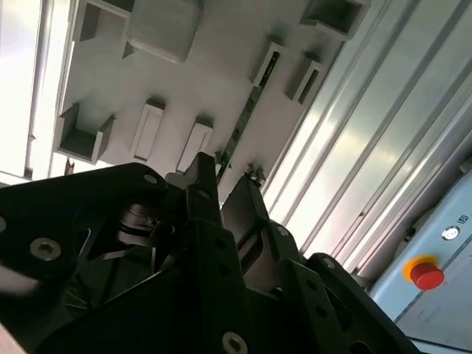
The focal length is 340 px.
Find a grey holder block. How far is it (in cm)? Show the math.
Location: (338, 17)
Edges: (302, 20), (361, 20)
Apparent span = 361 - 302 = 59 px
Real span: about 4.6 cm
Distance = focal length * real span / apparent span = 340 * 4.6 / 59 = 26.5 cm
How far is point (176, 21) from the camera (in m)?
0.147
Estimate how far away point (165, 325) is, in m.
0.070
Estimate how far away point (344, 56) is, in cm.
28.8
